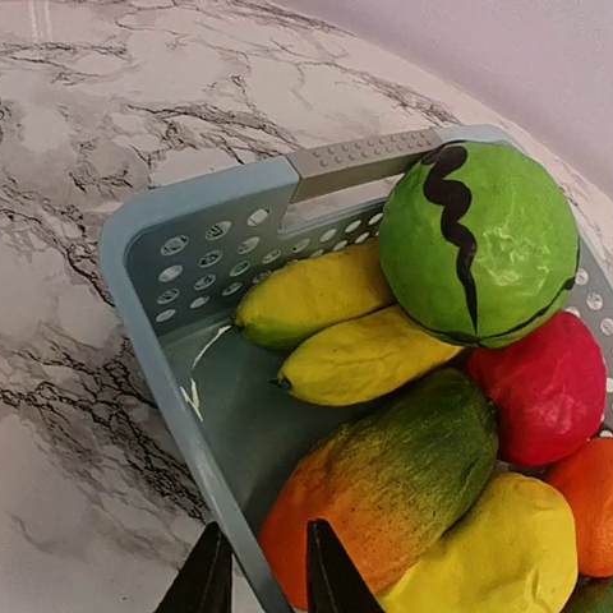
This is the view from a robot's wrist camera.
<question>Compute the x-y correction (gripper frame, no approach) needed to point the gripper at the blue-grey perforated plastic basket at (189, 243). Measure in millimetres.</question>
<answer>The alignment correction needed for the blue-grey perforated plastic basket at (189, 243) in the end effector's frame is 24 millimetres left and 54 millimetres up.</answer>
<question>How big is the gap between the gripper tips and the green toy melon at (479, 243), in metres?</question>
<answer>The gap from the gripper tips to the green toy melon at (479, 243) is around 0.100 metres.</answer>
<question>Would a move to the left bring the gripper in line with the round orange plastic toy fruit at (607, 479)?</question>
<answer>Nope.</answer>
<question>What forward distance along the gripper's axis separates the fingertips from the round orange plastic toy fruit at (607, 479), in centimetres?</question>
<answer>The along-axis distance from the fingertips to the round orange plastic toy fruit at (607, 479) works out to 2.9 centimetres.</answer>
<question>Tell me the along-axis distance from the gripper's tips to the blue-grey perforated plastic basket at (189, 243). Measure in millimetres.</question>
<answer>Along where the gripper points, the separation between its tips and the blue-grey perforated plastic basket at (189, 243) is 62 millimetres.</answer>
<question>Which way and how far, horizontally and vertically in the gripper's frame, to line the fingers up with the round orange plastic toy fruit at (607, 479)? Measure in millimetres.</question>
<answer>To center the round orange plastic toy fruit at (607, 479) on the tool axis, the gripper moves 142 millimetres right and 30 millimetres down.</answer>
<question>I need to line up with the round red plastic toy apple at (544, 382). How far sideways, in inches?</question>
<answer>The sideways correction needed to align the end effector with the round red plastic toy apple at (544, 382) is 4.2 inches right.</answer>
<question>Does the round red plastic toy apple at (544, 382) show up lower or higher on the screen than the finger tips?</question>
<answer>In the 2D image, the round red plastic toy apple at (544, 382) appears higher than the finger tips.</answer>
